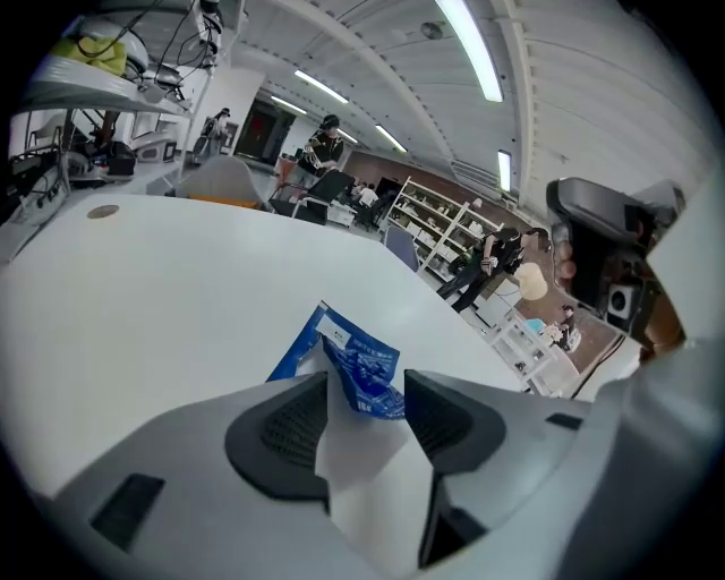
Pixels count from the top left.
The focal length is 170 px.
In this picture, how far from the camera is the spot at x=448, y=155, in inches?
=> The spot at x=448, y=155 is at a depth of 129.3 inches.
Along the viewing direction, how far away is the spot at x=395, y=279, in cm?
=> The estimated depth of the spot at x=395, y=279 from the camera is 42.1 centimetres.
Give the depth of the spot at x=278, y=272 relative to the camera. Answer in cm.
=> Along the camera's viewing axis, the spot at x=278, y=272 is 22.4 centimetres out.
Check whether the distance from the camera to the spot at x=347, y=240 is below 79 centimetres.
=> yes
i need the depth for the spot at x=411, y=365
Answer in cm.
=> The spot at x=411, y=365 sits 21.3 centimetres from the camera.
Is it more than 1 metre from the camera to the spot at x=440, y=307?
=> no
